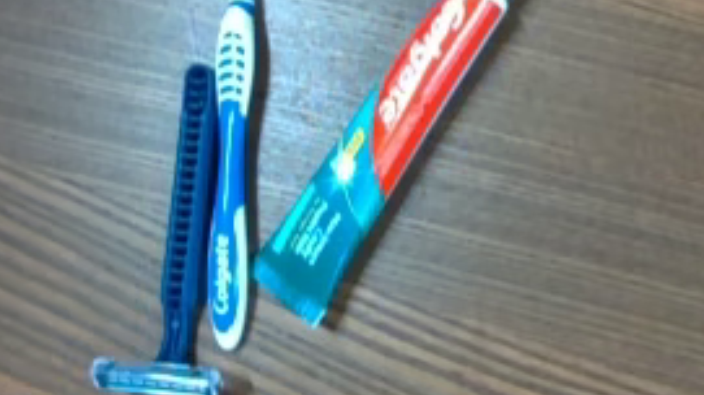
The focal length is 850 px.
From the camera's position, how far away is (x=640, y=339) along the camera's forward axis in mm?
269

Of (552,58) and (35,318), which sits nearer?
(552,58)

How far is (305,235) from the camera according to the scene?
0.288m

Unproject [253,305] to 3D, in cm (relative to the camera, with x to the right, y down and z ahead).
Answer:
(-3.3, 3.7, 30.2)

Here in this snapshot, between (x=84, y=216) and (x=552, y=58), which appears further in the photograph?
(x=84, y=216)

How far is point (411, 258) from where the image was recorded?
290 mm

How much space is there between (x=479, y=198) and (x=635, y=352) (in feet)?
0.236

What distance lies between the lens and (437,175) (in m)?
0.290

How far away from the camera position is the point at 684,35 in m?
0.274

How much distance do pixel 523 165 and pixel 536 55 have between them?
0.039m

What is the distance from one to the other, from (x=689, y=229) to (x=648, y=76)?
2.11 inches

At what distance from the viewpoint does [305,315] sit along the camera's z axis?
0.289m

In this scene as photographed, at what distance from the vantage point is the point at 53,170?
32.6 centimetres

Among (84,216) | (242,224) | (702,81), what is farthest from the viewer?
(84,216)

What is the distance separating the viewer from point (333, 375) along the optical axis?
0.961 feet

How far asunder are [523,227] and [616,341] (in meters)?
0.048

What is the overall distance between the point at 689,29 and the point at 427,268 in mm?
122

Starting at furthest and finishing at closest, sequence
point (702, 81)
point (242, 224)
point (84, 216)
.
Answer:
point (84, 216), point (242, 224), point (702, 81)

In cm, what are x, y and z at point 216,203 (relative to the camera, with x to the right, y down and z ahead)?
(-4.5, 0.2, 29.7)

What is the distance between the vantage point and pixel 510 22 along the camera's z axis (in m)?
0.289

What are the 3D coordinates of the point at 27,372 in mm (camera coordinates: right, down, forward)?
(-113, 61, 320)

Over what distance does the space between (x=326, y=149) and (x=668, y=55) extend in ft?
0.405

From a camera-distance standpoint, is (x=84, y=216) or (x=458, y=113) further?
(x=84, y=216)
